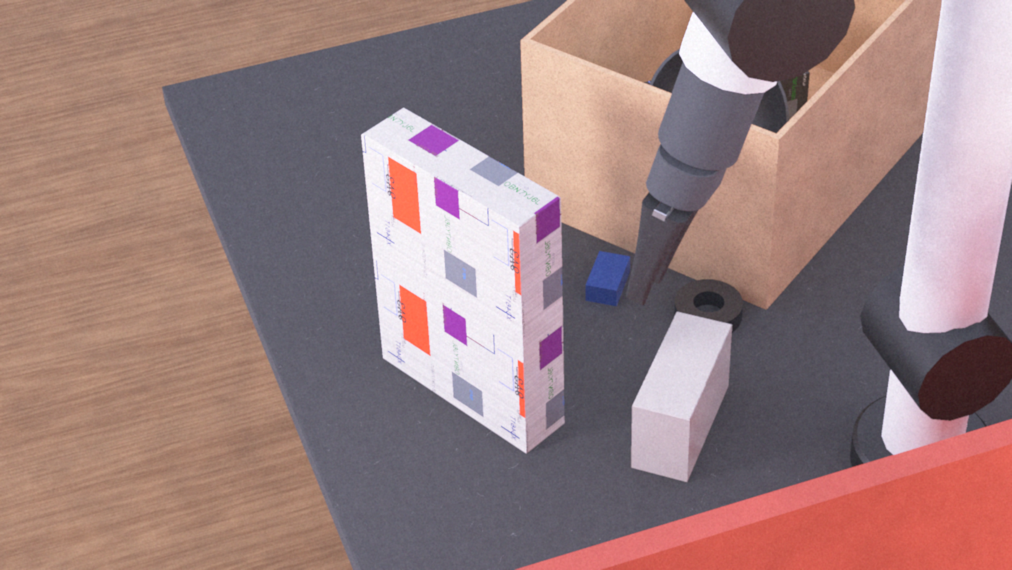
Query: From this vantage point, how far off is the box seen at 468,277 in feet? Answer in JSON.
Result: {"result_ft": 6.1}
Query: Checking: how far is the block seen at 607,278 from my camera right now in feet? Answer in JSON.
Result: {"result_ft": 6.9}
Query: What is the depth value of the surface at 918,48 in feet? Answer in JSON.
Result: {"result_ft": 7.1}
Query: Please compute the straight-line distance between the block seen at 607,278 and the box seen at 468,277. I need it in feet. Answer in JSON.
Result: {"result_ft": 0.9}
